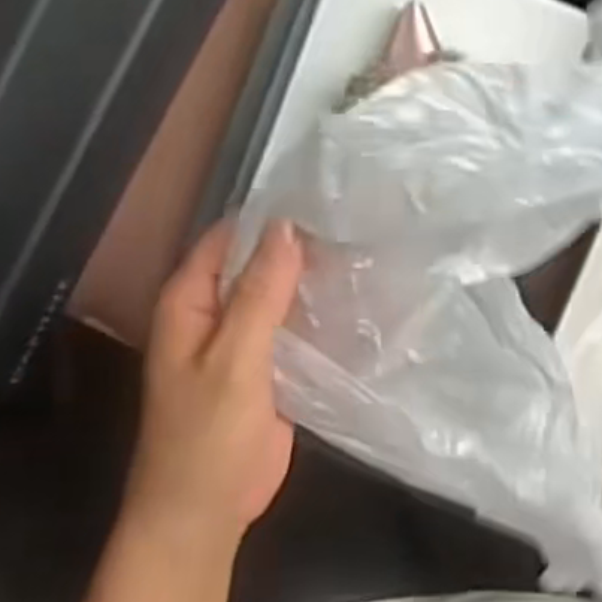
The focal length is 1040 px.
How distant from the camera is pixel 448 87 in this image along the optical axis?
1.146 feet

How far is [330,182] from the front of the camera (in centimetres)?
34.8

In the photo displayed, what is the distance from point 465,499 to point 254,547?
0.306 metres

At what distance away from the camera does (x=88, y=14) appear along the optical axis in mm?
501

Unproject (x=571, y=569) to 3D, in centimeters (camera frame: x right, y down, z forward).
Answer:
(11.3, 11.2, 41.6)

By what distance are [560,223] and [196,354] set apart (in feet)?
0.443

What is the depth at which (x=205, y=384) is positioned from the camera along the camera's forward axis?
1.195ft

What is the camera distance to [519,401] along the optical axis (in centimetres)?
47.1

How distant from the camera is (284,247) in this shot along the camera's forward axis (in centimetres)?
37.4

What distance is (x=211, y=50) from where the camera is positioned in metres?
0.652

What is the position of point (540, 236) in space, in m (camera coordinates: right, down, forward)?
(0.083, -0.022, 0.361)

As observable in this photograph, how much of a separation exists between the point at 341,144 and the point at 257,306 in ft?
0.215

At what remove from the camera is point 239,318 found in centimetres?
36.7

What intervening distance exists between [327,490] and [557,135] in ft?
1.282

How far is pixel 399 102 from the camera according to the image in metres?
0.341

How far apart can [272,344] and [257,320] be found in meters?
0.013

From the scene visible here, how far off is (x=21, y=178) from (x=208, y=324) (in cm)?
18.8

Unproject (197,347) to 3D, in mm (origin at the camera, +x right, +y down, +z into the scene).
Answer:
(-36, 17, 375)
